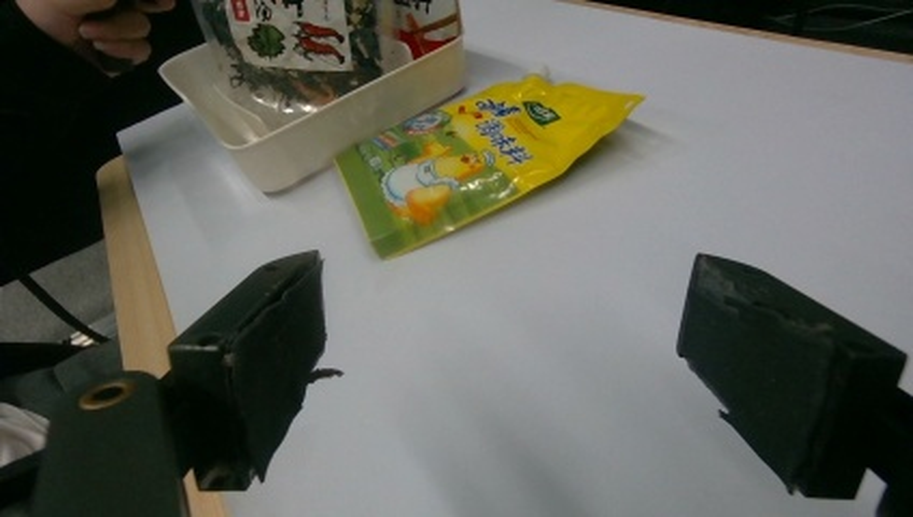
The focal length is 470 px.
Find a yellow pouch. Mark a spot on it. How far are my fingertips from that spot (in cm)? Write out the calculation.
Where the fingertips would meet: pixel (492, 294), depth: about 11.2 cm
Yellow pouch: pixel (464, 158), depth: about 32.0 cm
Forward = object depth - fingertip depth = 32.0 - 11.2 = 20.8 cm
Right of the fingertips: about -0.2 cm
Down from the fingertips: about -7.7 cm
Distance = sqrt(forward^2 + right^2 + down^2) = sqrt(20.8^2 + (-0.2)^2 + (-7.7)^2) = 22.2 cm
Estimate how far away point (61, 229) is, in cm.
120.4
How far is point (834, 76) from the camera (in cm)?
32.2
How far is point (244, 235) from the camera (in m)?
0.347
